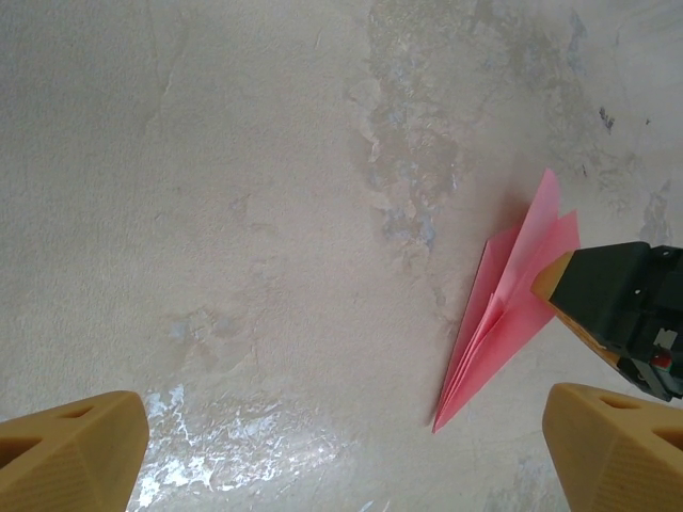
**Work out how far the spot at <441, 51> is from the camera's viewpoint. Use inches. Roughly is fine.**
Around 11 in

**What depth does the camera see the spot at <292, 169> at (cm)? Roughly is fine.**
Around 21 cm

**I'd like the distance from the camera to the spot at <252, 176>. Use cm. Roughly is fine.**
Around 20 cm

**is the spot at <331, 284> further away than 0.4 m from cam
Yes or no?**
No

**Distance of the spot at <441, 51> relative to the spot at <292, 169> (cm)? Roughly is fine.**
Around 14 cm

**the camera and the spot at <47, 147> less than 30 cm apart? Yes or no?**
Yes

